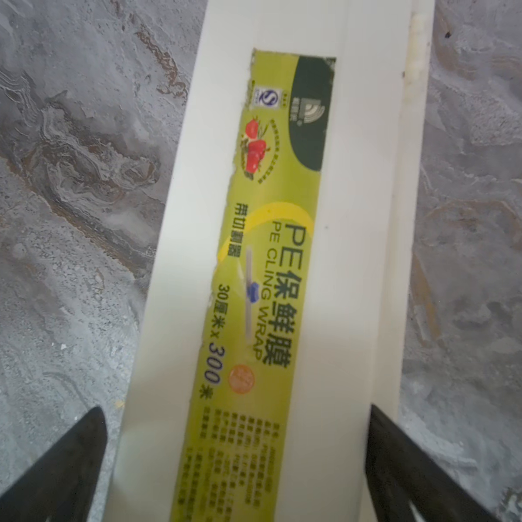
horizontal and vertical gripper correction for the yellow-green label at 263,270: Right 0.8 centimeters, up 4.3 centimeters.
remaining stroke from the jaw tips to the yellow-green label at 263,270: 1.8 centimeters.
